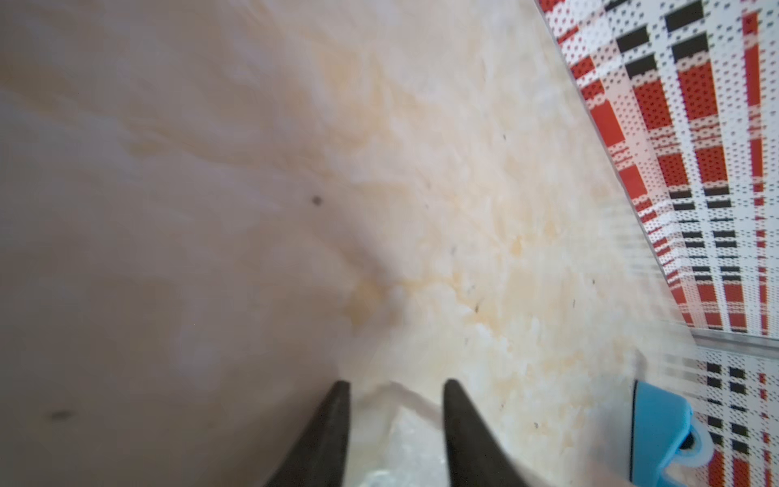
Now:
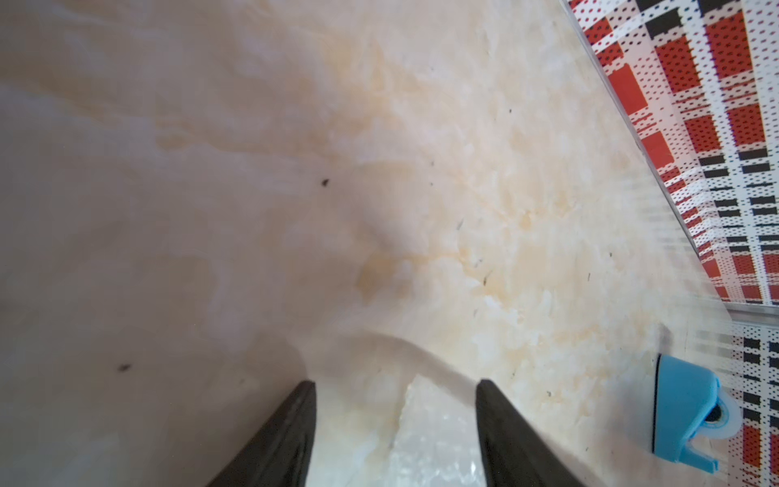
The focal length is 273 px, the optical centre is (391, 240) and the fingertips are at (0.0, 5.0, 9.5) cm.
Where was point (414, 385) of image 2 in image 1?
[398, 420]
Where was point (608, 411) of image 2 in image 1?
[590, 440]
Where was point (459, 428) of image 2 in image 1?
[438, 468]
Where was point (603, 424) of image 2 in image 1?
[585, 454]
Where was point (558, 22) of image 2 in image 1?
[548, 55]
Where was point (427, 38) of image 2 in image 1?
[427, 59]
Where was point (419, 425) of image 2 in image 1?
[397, 466]
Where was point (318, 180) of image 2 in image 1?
[309, 198]
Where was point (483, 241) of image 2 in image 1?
[475, 266]
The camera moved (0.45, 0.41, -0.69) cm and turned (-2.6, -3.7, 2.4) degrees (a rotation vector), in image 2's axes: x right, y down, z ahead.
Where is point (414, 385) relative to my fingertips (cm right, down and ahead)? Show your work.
Match in image 1: (398, 420)
Lens distortion: small
Without the rotation = (398, 420) rotated by (2.6, 3.7, -2.4) degrees = (422, 403)
Disparity in y = 403 - 385 = 18 px
Pixels from centre = 403 - 240 = 163 px
Depth = (focal length * move down - pixels from centre * move ahead) / disparity = (273 * 0.41 - 163 * (-0.69)) / 18 = (111.93 - (-112.47)) / 18 = 224.4 / 18 = 12.5 cm
Right of the camera ~ 1.0 cm
Down from the camera ~ 6.1 cm
Offset = (right, down, depth) - fingertips = (1.0, 6.1, 12.5) - (0.0, 5.0, 9.5) = (1.0, 1.1, 3.0) cm
Between the fingers? no
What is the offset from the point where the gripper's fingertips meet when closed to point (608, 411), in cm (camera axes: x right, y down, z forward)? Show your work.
Match in image 1: (590, 440)
Lens distortion: small
Without the rotation = (590, 440) rotated by (2.6, 3.7, -2.4) degrees = (620, 422)
Disparity in x = 620 - 608 = 12 px
Pixels from centre = 620 - 391 = 229 px
Depth = (focal length * move right - pixels from centre * move ahead) / disparity = (273 * 0.45 - 229 * (-0.69)) / 12 = (122.85 - (-158.01)) / 12 = 280.86 / 12 = 23.4 cm
Right of the camera ~ 18.7 cm
Down from the camera ~ 13.7 cm
Offset = (right, down, depth) - fingertips = (18.7, 13.7, 23.4) - (0.0, 5.0, 9.5) = (18.7, 8.7, 13.9) cm
Between the fingers? no
